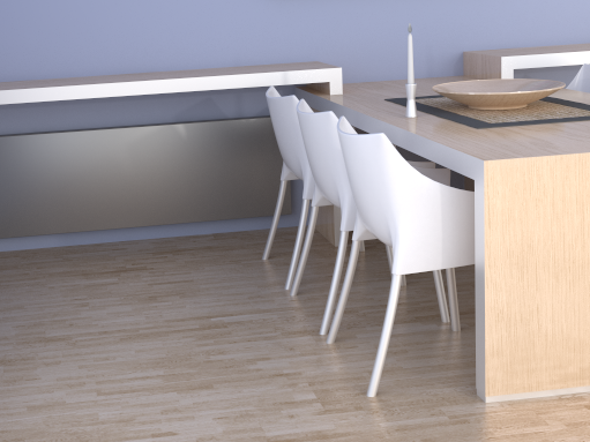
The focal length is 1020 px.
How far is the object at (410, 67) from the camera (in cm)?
379.5
